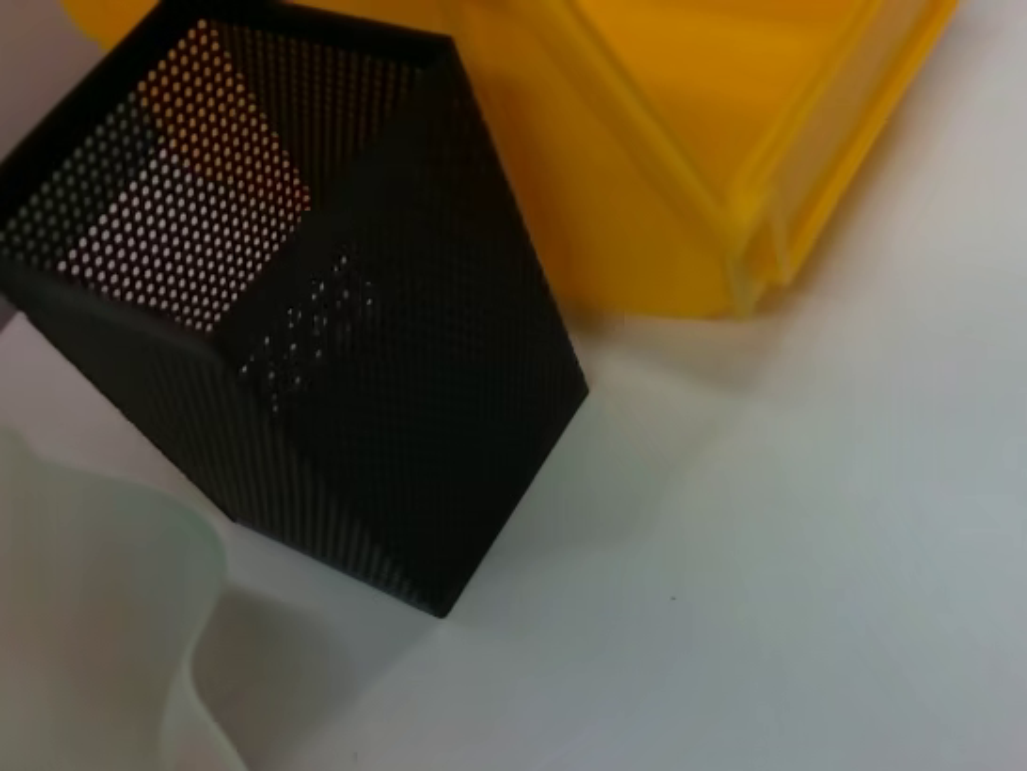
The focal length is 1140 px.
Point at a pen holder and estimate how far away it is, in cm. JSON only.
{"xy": [283, 322], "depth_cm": 18.9}
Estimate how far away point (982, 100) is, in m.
0.32
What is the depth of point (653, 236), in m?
0.25
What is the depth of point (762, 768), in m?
0.23
